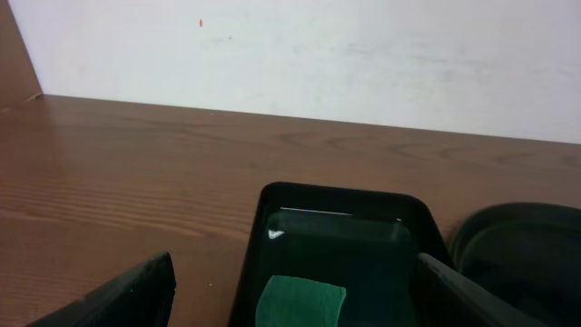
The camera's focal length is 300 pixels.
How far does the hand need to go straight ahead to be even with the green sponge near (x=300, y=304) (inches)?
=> roughly 3.3 inches
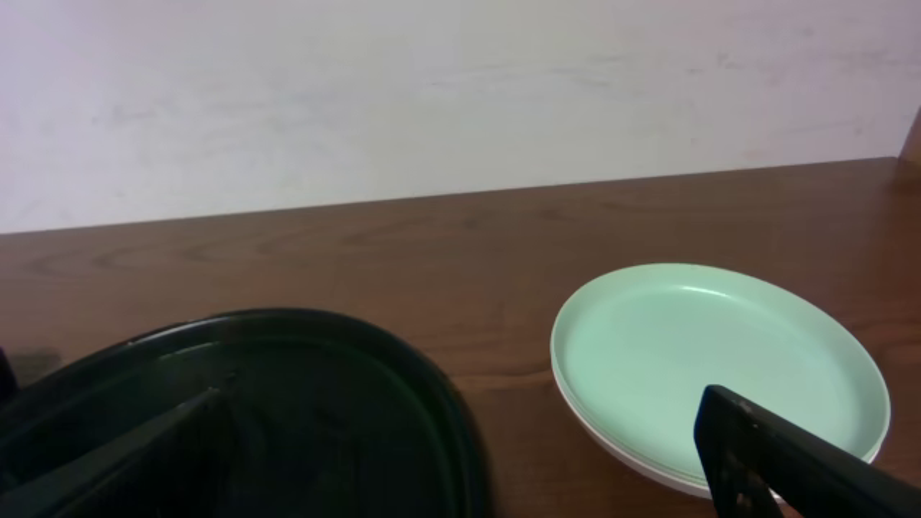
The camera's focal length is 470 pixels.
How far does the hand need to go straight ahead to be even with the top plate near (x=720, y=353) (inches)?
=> roughly 7.7 inches
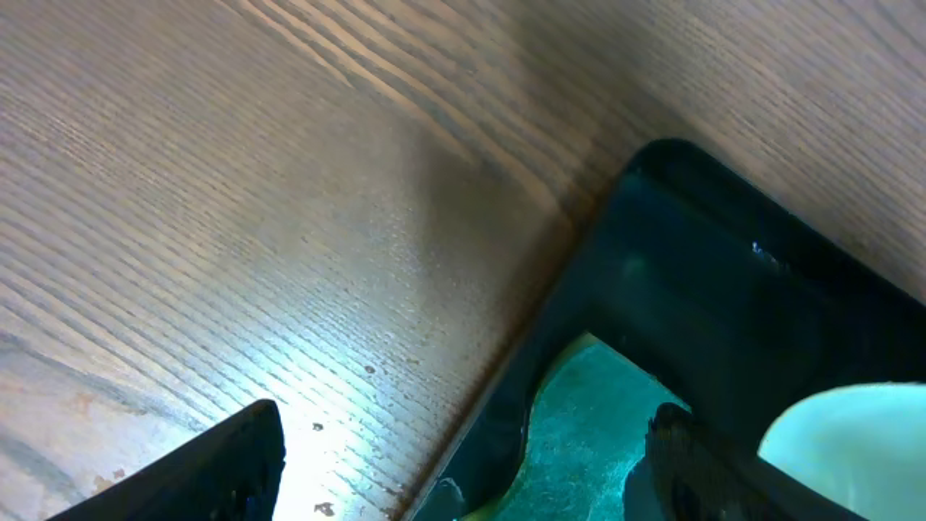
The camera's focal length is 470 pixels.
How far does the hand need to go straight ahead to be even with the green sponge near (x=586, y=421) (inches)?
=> roughly 3.8 inches
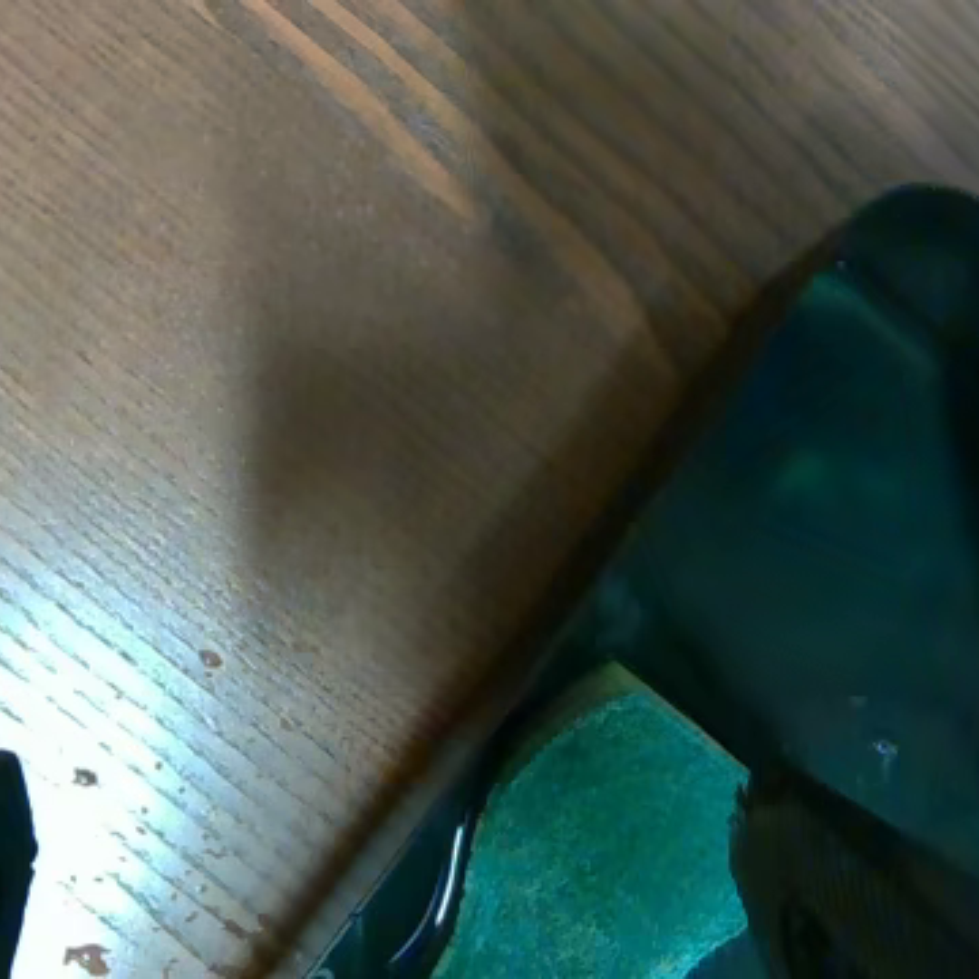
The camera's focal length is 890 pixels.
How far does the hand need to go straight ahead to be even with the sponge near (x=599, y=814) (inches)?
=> roughly 2.5 inches
